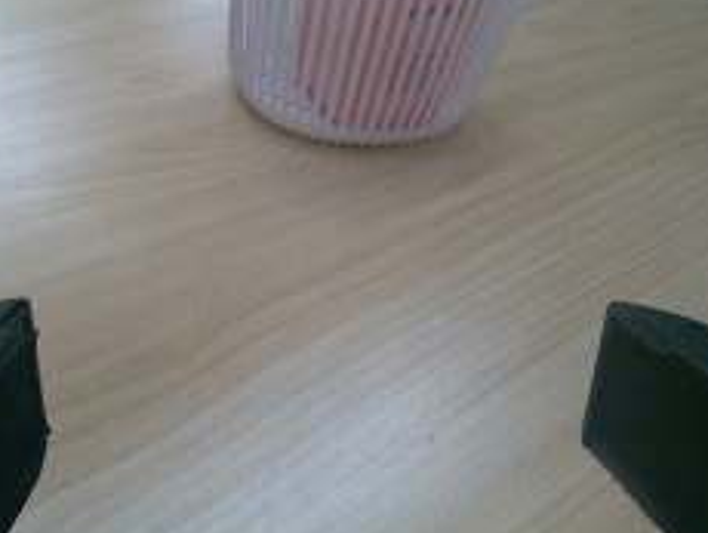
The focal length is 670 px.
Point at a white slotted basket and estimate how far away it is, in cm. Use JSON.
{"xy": [361, 50], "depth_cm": 27.9}
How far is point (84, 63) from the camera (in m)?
0.344
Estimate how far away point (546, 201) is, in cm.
31.7
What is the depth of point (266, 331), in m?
0.245
